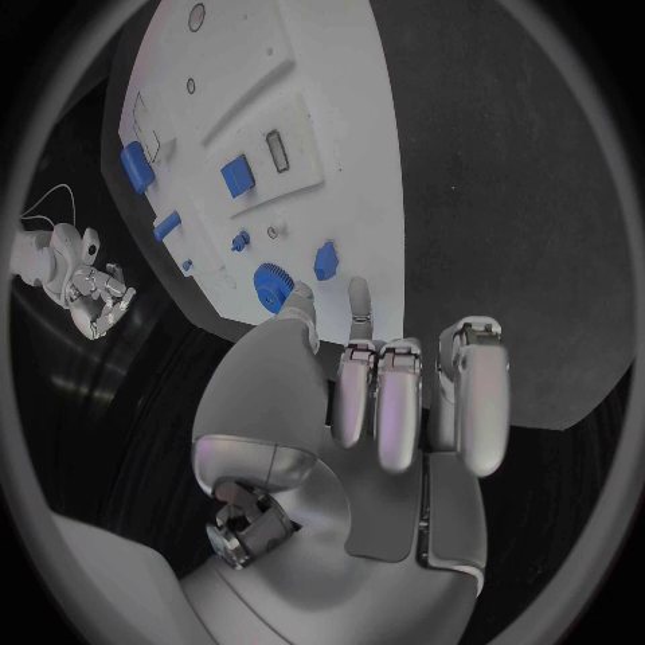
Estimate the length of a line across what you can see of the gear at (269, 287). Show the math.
Actual span ≈ 4.2 cm
Edges: (259, 299), (285, 272)
Span in pixels = sqrt((285 - 259)^2 + (299 - 272)^2) = 37 px
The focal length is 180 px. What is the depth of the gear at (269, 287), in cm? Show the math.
Depth = focal length * actual span / span in pixels = 180 * 4.2 / 37 = 20.4 cm
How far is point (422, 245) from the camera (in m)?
0.12
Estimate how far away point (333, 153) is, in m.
0.10
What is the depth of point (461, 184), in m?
0.08
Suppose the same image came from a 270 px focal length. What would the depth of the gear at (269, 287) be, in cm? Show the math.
Depth = focal length * actual span / span in pixels = 270 * 4.2 / 37 = 30.6 cm
